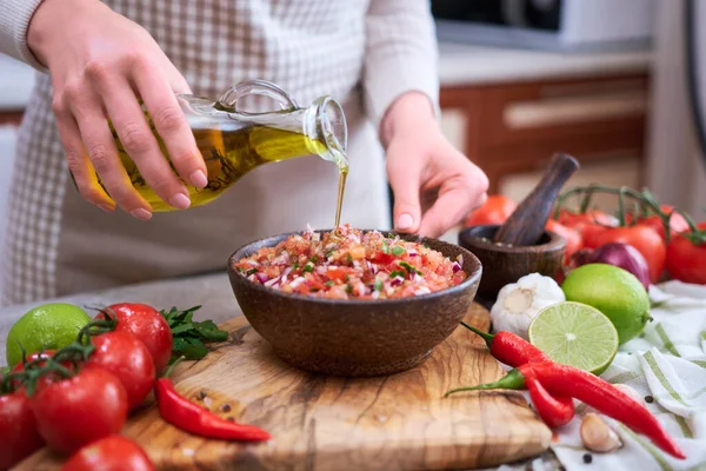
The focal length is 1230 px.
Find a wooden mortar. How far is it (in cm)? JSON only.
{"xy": [521, 236], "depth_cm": 92.1}
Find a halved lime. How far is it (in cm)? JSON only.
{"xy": [575, 336], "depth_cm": 80.2}
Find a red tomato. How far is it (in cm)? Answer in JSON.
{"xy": [79, 409], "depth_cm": 65.0}
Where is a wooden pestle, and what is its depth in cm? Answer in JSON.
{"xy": [537, 205], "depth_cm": 92.9}
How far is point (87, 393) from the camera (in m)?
0.654
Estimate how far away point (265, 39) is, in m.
0.981
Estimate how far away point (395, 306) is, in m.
0.720
